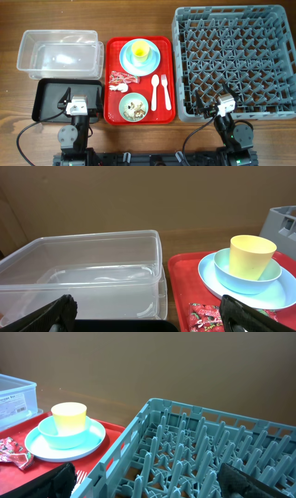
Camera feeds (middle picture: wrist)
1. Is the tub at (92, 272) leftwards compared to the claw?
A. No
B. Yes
B
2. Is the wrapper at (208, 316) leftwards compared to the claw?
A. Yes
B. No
B
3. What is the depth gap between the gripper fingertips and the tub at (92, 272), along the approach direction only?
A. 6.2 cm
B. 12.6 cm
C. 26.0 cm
C
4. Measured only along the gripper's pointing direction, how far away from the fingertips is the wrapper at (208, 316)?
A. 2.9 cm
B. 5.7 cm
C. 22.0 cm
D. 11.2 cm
D
